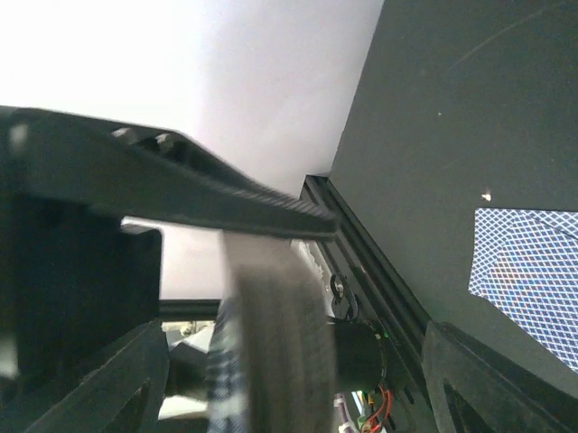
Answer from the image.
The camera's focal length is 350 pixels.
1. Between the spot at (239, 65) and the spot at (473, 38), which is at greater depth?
The spot at (239, 65).
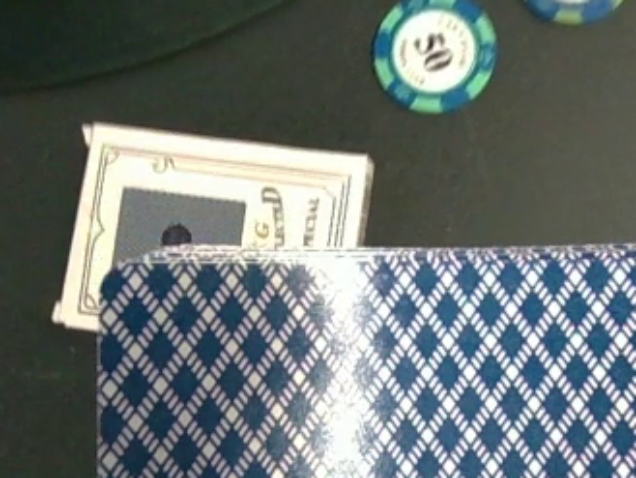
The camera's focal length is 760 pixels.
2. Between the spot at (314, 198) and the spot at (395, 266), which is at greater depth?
The spot at (314, 198).
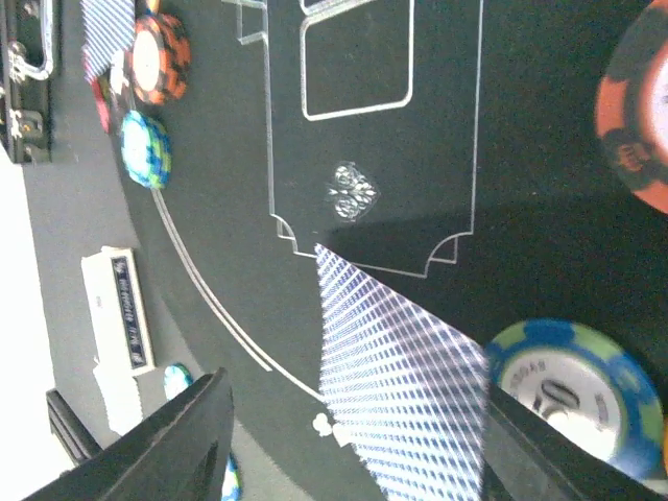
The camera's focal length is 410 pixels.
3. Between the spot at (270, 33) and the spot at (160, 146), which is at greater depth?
The spot at (160, 146).
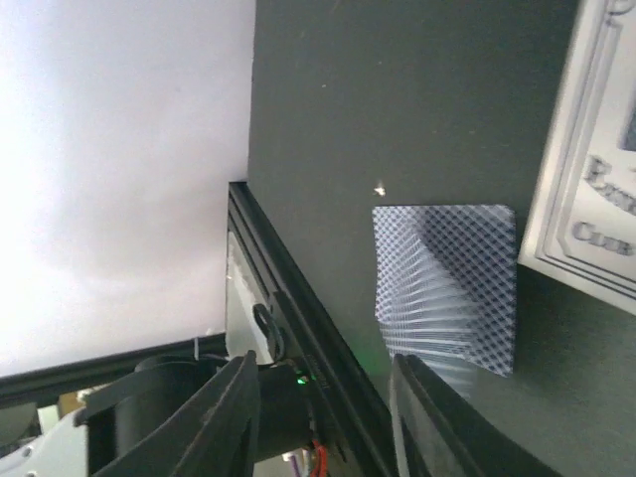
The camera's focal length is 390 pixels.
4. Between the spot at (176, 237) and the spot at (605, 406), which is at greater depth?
The spot at (176, 237).
